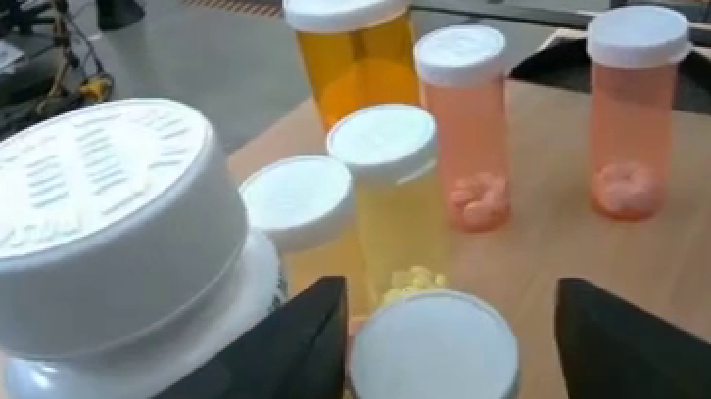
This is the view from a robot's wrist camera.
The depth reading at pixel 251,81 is 254 cm.
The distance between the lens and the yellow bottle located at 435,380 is 9 cm.
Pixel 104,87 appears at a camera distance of 272 cm.
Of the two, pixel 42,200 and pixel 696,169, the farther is pixel 696,169.
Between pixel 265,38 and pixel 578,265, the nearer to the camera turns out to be pixel 578,265.
